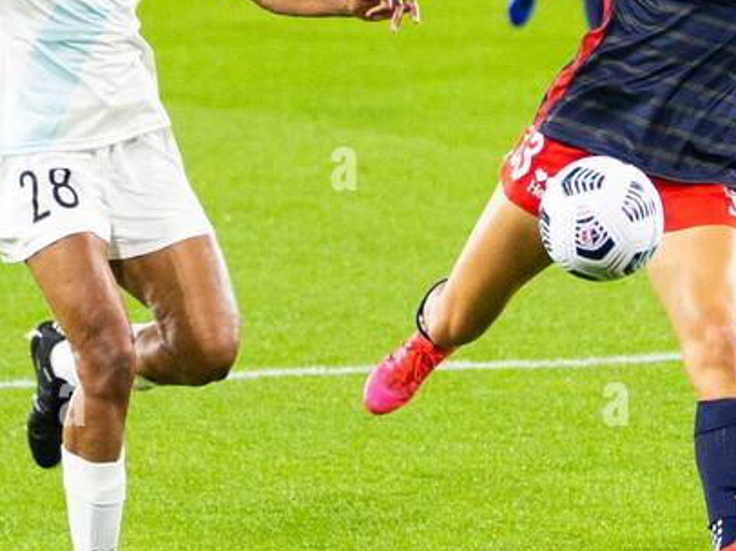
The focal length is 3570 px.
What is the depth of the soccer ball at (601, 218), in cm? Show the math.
Endpoints: (538, 220), (664, 220)
Actual size ≈ 28.6 cm
Size in the image = 664 - 538 = 126 px
Depth = focal length × actual size / size in the image = 3570 × 28.6 / 126 = 810.3 cm
